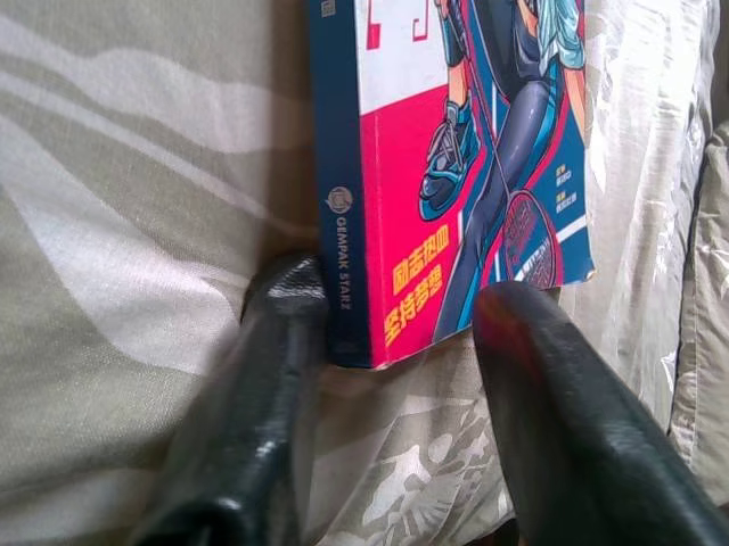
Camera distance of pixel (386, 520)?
13.5 centimetres

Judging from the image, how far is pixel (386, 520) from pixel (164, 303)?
9.9 centimetres

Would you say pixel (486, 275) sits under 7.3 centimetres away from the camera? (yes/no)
No

